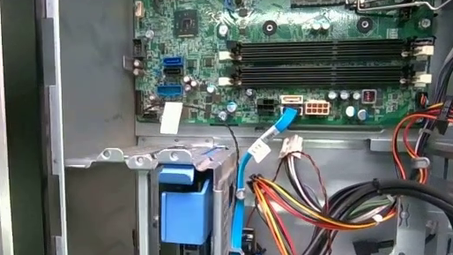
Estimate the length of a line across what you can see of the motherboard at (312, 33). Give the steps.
Physical size: about 24.6 cm
Edge pixels: (135, 33), (432, 33)
Size in the image = 432 - 135 = 297 px
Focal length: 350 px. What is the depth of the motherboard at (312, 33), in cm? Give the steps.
Depth = focal length * physical size / size in the image = 350 * 24.6 / 297 = 29.0 cm
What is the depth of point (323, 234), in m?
0.259
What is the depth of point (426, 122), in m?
0.267
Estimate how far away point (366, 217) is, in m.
0.255
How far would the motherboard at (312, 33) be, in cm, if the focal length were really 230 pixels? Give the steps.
Depth = focal length * physical size / size in the image = 230 * 24.6 / 297 = 19.1 cm
